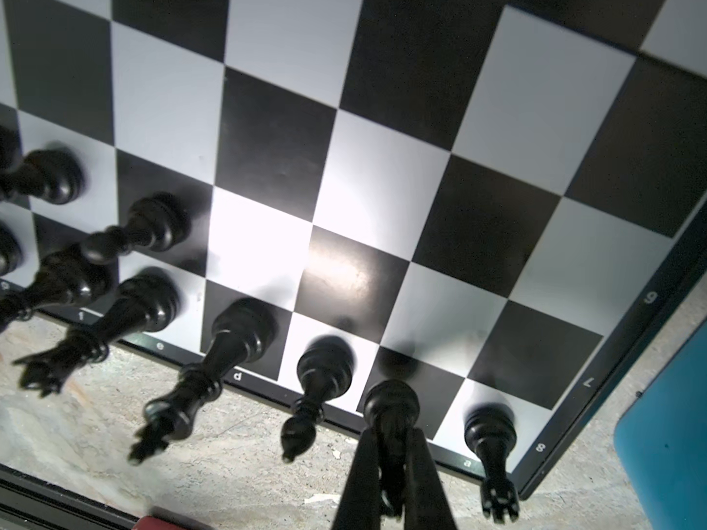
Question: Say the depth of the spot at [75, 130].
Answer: about 109mm

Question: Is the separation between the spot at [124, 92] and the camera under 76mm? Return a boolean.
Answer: false

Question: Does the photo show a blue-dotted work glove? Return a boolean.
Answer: false

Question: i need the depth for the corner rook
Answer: about 109mm

